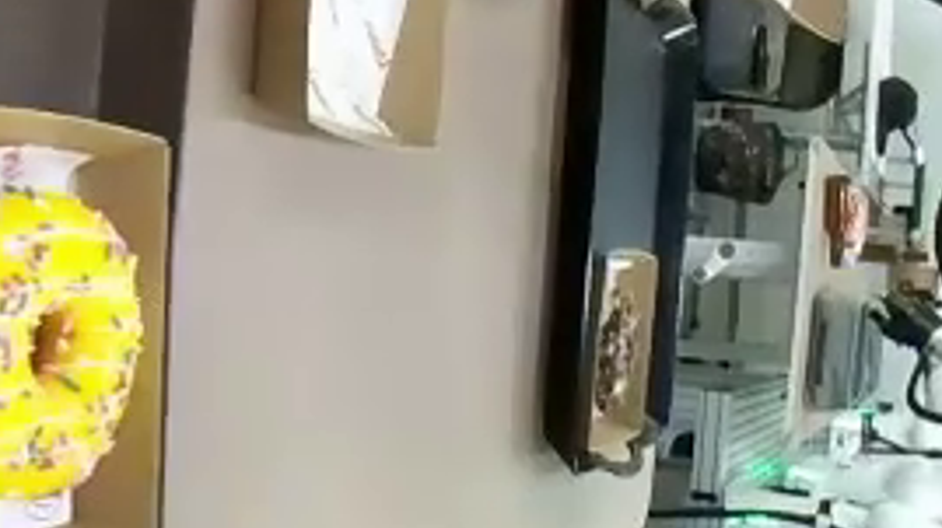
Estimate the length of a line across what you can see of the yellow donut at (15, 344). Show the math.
True size ≈ 9.1 cm
Edges: (19, 190), (19, 498)
Apparent size = 498 − 190 = 308 px
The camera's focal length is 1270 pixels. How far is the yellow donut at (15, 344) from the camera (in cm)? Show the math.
Depth = focal length × true size ÷ apparent size = 1270 × 9.1 ÷ 308 = 37.5 cm
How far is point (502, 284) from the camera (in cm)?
80.0
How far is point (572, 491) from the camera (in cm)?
97.7
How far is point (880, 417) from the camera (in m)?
3.308
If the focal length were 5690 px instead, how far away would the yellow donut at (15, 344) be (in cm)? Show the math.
Depth = focal length × true size ÷ apparent size = 5690 × 9.1 ÷ 308 = 168.1 cm
